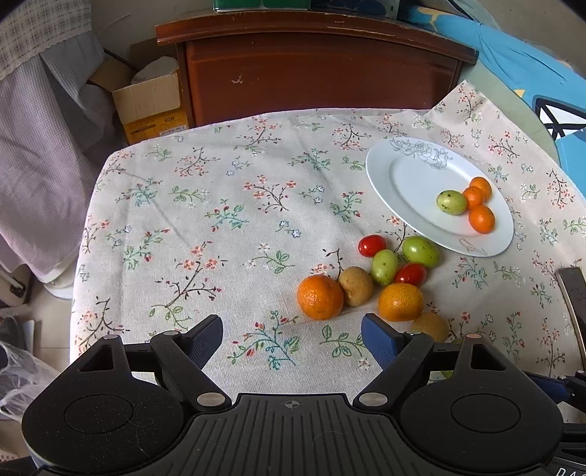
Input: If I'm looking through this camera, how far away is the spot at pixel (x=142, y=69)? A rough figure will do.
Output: 54cm
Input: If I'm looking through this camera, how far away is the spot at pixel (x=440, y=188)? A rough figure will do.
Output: 30cm
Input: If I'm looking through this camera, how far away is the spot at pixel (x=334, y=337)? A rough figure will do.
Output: 19cm
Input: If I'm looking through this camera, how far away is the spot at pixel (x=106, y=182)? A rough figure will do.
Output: 28cm
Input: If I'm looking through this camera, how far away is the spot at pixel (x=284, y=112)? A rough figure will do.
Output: 37cm
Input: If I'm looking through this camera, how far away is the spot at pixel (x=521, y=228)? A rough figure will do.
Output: 27cm
